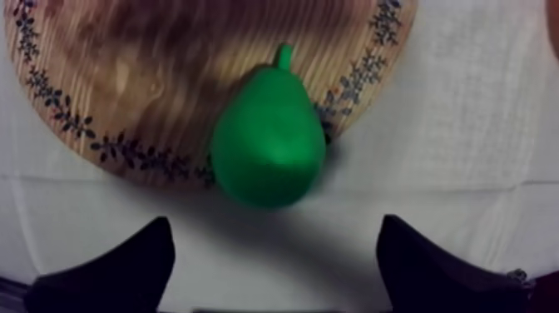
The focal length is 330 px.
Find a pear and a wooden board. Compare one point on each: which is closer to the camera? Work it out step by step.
Pear: pixel (267, 143), depth: about 14.7 cm
Wooden board: pixel (125, 74), depth: about 19.1 cm
Comparison: 14.7 < 19.1
Closer: pear
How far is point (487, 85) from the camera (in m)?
0.221
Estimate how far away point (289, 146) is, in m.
0.149
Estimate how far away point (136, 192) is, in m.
0.220
